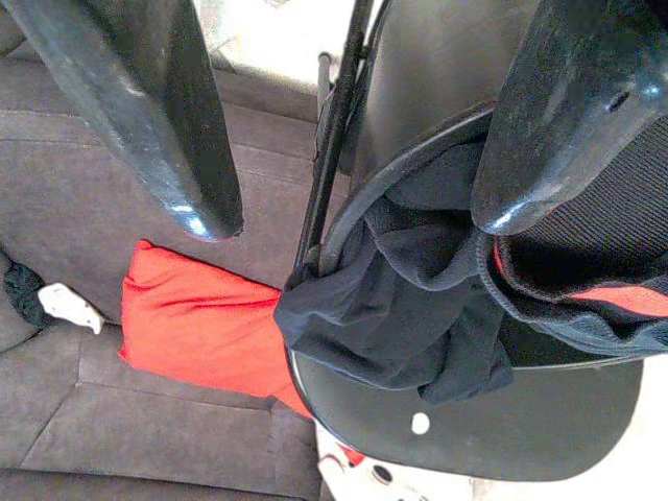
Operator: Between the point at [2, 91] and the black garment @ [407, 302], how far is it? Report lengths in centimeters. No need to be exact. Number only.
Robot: 60
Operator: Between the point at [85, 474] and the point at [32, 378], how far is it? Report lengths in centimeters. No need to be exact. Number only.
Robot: 22
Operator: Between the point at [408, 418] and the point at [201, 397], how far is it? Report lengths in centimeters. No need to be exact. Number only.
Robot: 62
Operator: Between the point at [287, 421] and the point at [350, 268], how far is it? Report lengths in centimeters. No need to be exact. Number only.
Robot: 80
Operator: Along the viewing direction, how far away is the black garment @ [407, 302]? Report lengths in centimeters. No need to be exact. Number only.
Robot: 30
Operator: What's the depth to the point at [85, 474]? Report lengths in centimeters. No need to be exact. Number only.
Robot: 83
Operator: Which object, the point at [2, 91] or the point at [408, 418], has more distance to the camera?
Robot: point at [2, 91]
